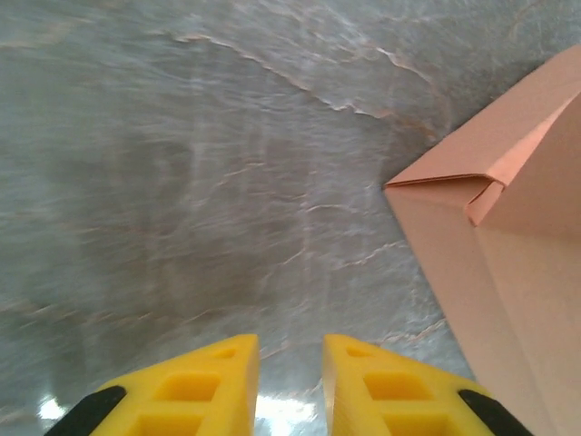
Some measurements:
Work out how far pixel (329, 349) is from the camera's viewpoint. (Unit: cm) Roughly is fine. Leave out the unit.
8
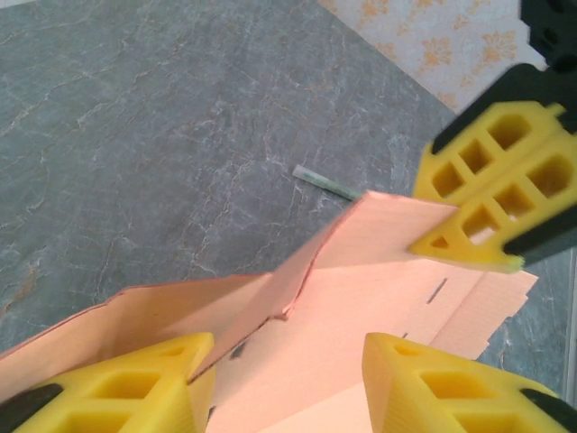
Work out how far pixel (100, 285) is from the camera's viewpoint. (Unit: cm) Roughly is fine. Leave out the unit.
26
